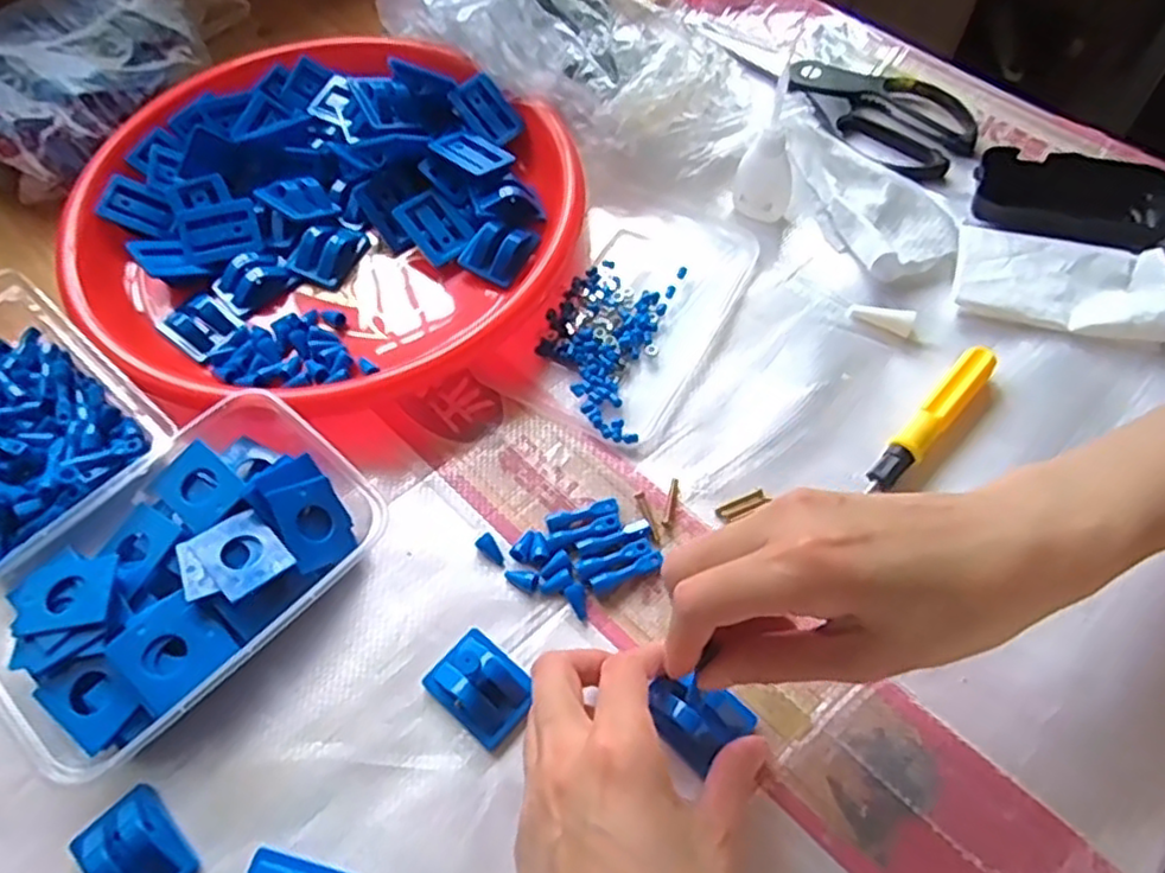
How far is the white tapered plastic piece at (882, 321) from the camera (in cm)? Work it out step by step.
Edge pixels: (848, 315), (915, 323)
True size across the line of sight ~ 3.8 cm
Size in pixels = sqrt((915 - 848)**2 + (323 - 315)**2) = 67 px
Focal length ~ 790 px
Distance from the camera = focal length * true size / size in pixels = 790 * 3.8 / 67 = 44.8 cm
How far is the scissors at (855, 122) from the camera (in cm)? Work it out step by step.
Edge pixels: (792, 66), (973, 156)
True size across the line of sight ~ 13.9 cm
Size in pixels = sqrt((973 - 792)**2 + (156 - 66)**2) = 202 px
Distance from the camera = focal length * true size / size in pixels = 790 * 13.9 / 202 = 54.4 cm
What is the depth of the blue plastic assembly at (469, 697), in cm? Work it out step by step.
Edge pixels: (446, 654), (519, 724)
True size across the line of sight ~ 4.4 cm
Size in pixels = sqrt((519 - 446)**2 + (724 - 654)**2) = 101 px
Distance from the camera = focal length * true size / size in pixels = 790 * 4.4 / 101 = 34.4 cm
